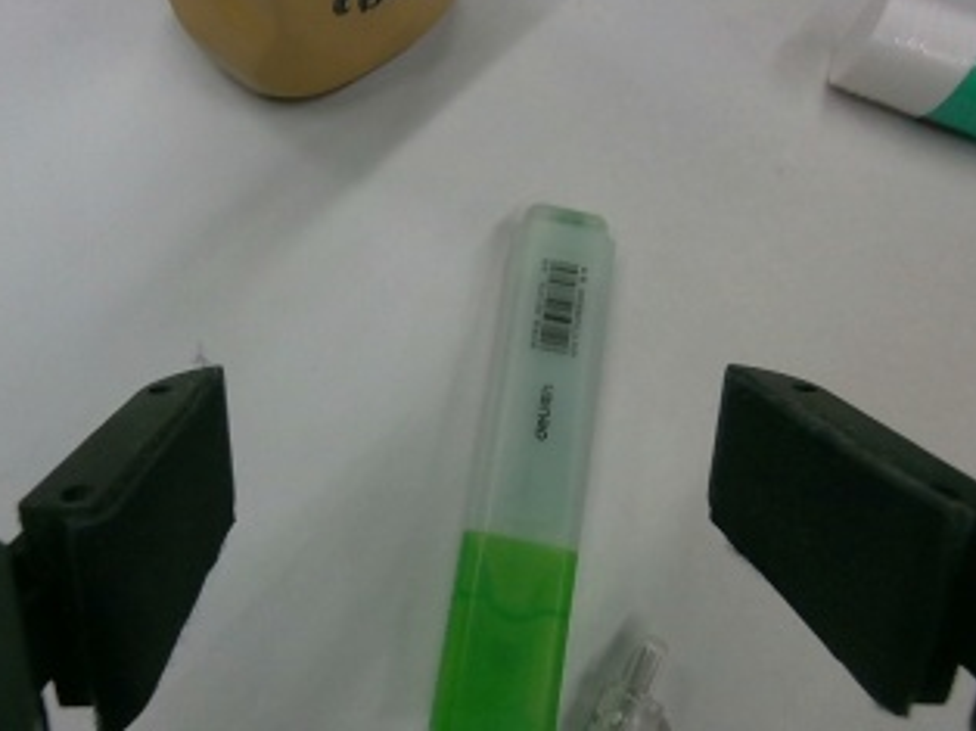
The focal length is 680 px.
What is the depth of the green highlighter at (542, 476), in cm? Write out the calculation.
Real size: about 2.2 cm
Edges: (480, 466), (581, 483)
Size in pixels = sqrt((581 - 480)^2 + (483 - 466)^2) = 102 px
Distance from the camera = focal length * real size / size in pixels = 680 * 2.2 / 102 = 14.7 cm
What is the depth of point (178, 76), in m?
0.193
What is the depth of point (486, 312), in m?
0.172
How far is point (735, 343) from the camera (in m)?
0.171
